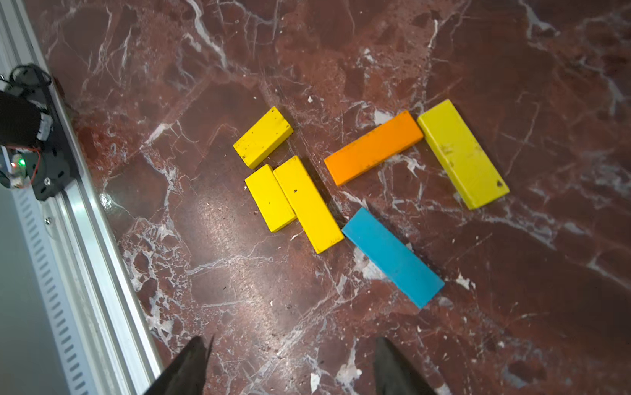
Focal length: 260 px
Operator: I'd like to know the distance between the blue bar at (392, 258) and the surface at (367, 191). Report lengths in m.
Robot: Roughly 0.06 metres.
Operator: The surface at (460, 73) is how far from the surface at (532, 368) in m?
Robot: The distance is about 0.24 metres.
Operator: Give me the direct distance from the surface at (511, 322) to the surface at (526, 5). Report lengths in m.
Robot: The distance is about 0.26 metres.
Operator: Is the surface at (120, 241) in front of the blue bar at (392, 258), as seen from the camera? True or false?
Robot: false
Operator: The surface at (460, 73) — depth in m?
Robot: About 0.26 metres.
